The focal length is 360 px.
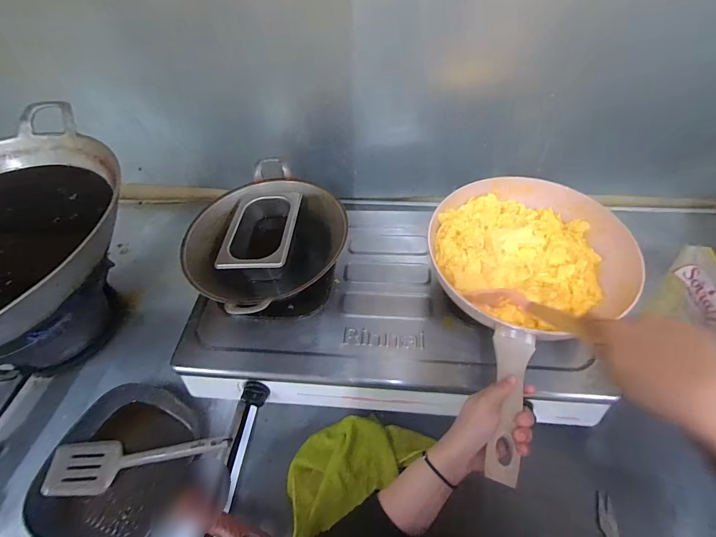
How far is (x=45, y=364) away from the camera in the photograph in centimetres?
64.8

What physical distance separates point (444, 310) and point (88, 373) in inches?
27.63

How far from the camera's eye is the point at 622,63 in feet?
2.110

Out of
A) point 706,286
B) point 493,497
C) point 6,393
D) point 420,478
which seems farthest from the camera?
point 6,393

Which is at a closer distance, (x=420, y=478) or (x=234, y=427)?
(x=420, y=478)

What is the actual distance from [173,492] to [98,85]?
835mm

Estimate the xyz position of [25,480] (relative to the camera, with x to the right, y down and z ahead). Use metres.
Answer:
(-0.513, 0.328, 0.552)

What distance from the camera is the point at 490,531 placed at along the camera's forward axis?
50.9 centimetres

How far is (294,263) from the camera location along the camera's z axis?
25.40 inches

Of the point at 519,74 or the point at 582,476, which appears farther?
the point at 519,74

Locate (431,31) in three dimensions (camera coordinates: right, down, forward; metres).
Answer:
(0.133, -0.428, 0.646)

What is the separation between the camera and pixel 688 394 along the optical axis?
24.2 centimetres

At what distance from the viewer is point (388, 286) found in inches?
25.84

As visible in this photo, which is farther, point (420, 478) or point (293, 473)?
point (293, 473)

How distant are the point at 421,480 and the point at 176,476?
0.392 metres

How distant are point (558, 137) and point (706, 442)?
0.680 metres

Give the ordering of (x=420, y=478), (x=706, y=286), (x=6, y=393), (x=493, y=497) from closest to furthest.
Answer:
(x=420, y=478)
(x=706, y=286)
(x=493, y=497)
(x=6, y=393)

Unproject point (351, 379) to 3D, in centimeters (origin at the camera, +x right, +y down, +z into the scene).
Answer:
(-1.0, 17.0, 54.4)

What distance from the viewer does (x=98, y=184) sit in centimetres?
71.0

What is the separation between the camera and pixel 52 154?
76.5 cm

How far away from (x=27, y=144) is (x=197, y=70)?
14.82 inches

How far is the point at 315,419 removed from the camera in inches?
25.14

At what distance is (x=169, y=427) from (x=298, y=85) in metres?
0.716
